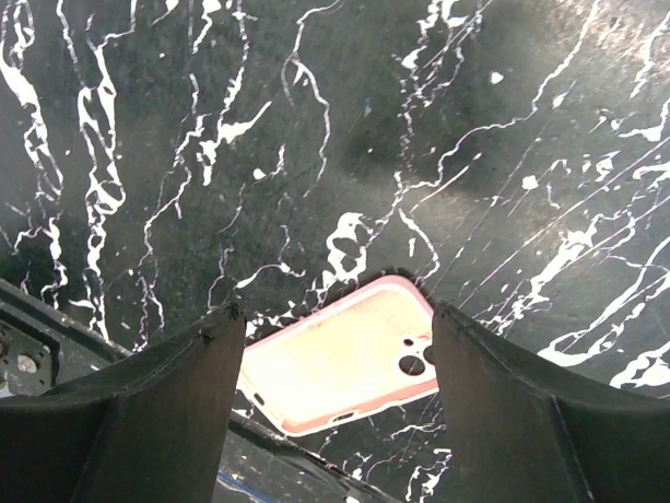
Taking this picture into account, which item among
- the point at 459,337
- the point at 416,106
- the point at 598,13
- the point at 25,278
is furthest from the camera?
the point at 25,278

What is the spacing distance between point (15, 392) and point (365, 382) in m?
0.380

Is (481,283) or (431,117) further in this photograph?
(481,283)

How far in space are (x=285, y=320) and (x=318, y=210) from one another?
0.083 meters

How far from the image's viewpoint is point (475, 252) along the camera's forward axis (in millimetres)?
216

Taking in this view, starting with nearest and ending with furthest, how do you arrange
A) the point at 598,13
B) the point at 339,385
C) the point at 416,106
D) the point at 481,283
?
1. the point at 598,13
2. the point at 416,106
3. the point at 481,283
4. the point at 339,385

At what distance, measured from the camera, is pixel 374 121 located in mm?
202

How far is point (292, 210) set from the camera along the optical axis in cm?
23.8

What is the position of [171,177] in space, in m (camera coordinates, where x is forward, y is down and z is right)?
(0.253, -0.043, -0.096)

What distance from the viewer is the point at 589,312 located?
21.2 cm

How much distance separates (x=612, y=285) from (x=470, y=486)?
0.482ft

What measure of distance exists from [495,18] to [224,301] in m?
0.219

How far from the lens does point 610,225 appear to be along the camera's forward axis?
0.625ft

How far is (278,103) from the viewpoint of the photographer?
21.3 centimetres

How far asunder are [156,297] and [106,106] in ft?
0.426

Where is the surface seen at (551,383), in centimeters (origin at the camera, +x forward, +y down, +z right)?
(7.8, 2.4, 4.0)

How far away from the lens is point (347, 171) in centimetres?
21.8

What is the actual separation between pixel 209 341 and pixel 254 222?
145 mm

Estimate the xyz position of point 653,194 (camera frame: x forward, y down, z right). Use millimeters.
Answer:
(180, -25, 136)

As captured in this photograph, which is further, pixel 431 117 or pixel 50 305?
pixel 50 305

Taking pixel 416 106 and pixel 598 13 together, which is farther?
pixel 416 106

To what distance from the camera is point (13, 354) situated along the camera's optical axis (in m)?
0.390

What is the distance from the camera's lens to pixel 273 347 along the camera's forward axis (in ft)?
0.934
